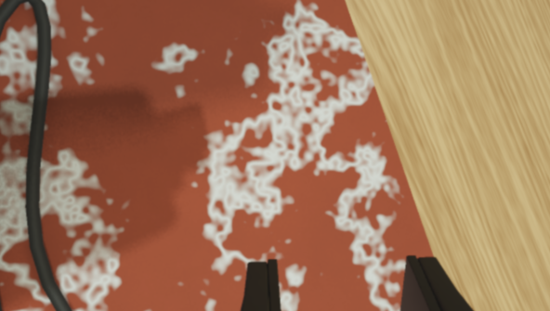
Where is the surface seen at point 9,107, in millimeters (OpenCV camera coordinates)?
(-98, -18, 210)

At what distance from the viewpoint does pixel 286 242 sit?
234 mm

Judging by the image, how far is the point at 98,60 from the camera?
22.1 cm

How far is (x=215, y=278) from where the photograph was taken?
0.224 meters

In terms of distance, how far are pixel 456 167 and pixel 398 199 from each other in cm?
3.3

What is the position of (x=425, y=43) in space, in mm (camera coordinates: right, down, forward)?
(68, -50, 263)

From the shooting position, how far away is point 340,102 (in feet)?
0.810

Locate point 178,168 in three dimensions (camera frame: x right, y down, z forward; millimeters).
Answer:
(-38, 5, 225)

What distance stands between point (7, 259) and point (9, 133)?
0.151ft

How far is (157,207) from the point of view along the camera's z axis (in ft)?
0.724

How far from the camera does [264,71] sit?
23.9 cm

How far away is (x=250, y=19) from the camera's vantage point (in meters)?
0.240

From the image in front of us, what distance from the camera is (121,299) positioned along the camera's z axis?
21.3 cm

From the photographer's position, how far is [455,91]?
264 millimetres
